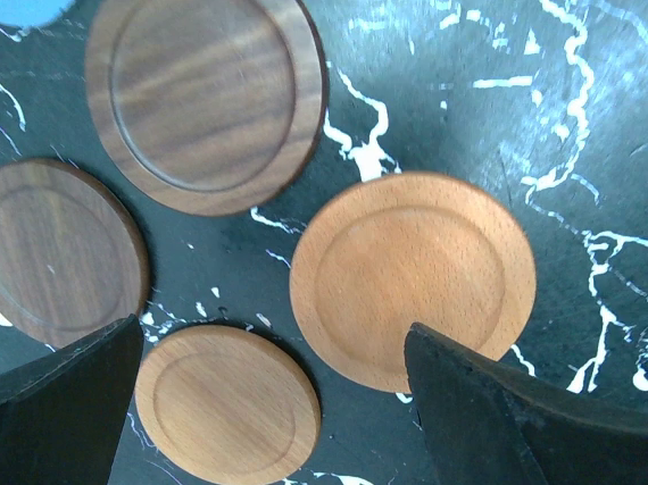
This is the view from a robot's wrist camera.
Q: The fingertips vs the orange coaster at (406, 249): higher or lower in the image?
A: Lower.
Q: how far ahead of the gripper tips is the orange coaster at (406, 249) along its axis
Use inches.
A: 1.2 inches.
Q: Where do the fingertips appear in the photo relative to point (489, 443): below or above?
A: Above.
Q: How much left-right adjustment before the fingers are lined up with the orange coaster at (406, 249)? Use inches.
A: 1.9 inches right.
